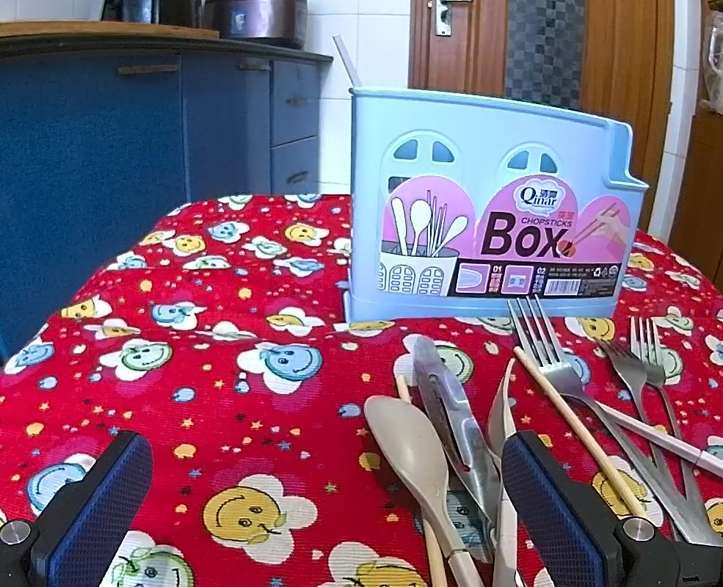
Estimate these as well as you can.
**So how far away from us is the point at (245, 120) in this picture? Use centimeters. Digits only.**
97.0

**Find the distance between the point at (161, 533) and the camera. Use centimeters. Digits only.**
12.7

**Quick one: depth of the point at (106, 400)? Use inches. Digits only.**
7.1

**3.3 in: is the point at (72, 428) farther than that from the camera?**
Yes

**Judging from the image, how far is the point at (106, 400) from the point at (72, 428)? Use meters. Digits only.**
0.023

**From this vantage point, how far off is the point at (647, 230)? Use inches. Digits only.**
52.1

